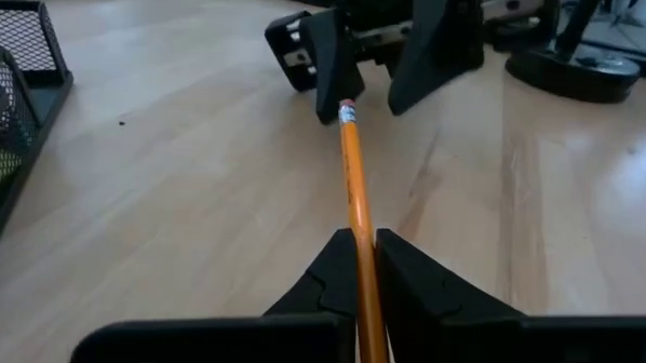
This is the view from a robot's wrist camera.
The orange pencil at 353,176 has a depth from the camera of 5 inches.
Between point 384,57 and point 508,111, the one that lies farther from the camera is point 508,111.
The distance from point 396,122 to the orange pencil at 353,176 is 6 inches.
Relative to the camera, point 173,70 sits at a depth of 11 inches.
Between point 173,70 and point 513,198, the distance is 11 inches.
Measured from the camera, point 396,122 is 10 inches away.
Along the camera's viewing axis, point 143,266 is 5 inches out.
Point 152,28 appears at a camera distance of 15 inches.
